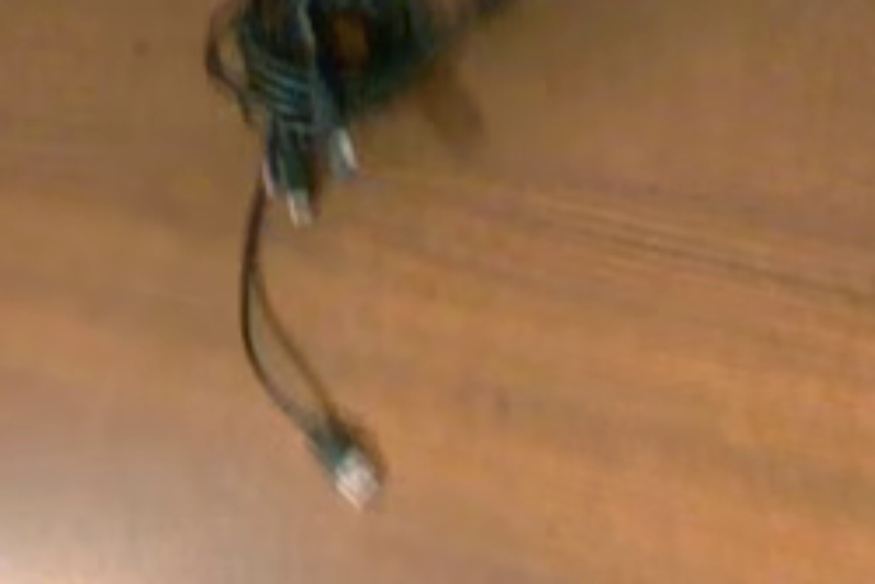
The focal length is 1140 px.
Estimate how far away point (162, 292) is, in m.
0.501
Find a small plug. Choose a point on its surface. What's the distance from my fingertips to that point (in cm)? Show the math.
Where the fingertips would meet: at (533, 551), depth ≈ 9.5 cm
Small plug: at (341, 449), depth ≈ 44.2 cm
Forward = object depth - fingertip depth = 44.2 - 9.5 = 34.7 cm
Right of the fingertips ≈ -7.6 cm
Down from the fingertips ≈ 8.8 cm
Straight-line distance = √(forward² + right² + down²) = √(34.7² + (-7.6)² + 8.8²) = 36.6 cm
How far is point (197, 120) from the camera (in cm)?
53.1
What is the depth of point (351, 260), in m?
0.473
